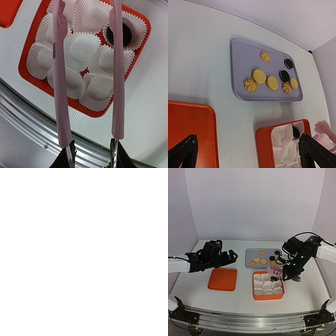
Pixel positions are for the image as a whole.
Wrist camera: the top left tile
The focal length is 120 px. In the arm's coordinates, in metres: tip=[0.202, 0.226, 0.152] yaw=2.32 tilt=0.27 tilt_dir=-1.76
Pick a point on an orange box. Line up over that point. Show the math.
Orange box: at (95, 114)
Where the gripper would land: (104, 94)
Error right in the image ≈ -0.012 m
Error up in the image ≈ -0.026 m
Image right, in the arm's axes = (cos(yaw), sin(yaw)) = (cos(2.32), sin(2.32)) = (-0.681, 0.732)
Image up, in the arm's axes = (-sin(yaw), cos(yaw)) = (-0.732, -0.681)
Move = error right × image right + error up × image up = -0.012 × (-0.681, 0.732) + (-0.026) × (-0.732, -0.681) = (0.027, 0.009) m
Target = tip + move = (0.202, 0.226) + (0.027, 0.009) = (0.229, 0.235) m
Distance to move = √(0.027² + 0.009²) = 0.028 m
Lined up to begin with (within 0.02 m)? 0.028 ≥ 0.02, so no
